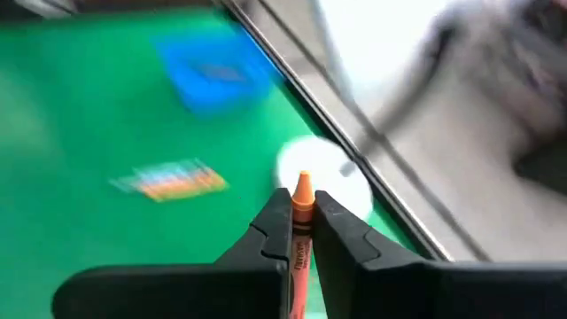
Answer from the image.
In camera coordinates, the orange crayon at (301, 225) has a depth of 0.10 meters.
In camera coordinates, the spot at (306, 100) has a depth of 0.48 meters.
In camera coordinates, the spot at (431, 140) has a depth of 1.85 meters.
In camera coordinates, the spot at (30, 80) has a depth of 0.38 meters.
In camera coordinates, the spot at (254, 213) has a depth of 0.36 meters.
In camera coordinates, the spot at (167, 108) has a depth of 0.41 meters.
